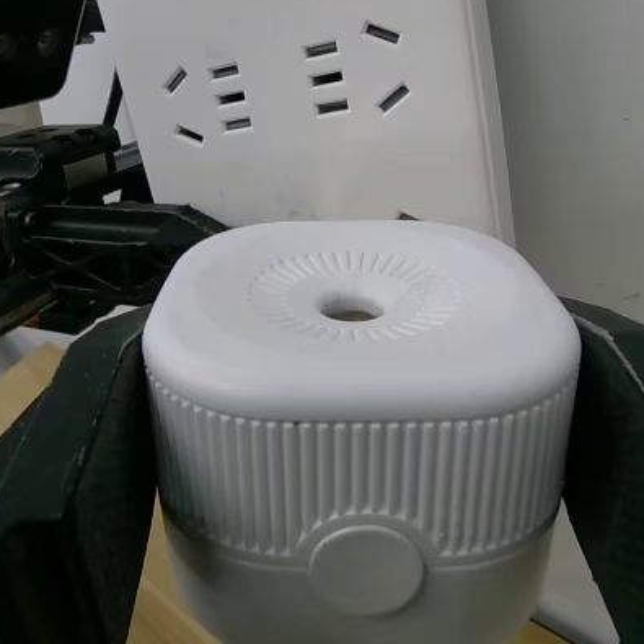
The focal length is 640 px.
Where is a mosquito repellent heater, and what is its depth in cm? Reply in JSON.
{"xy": [362, 406], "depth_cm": 6.6}
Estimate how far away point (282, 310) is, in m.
0.09
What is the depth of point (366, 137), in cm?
13.7
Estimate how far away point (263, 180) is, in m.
0.15
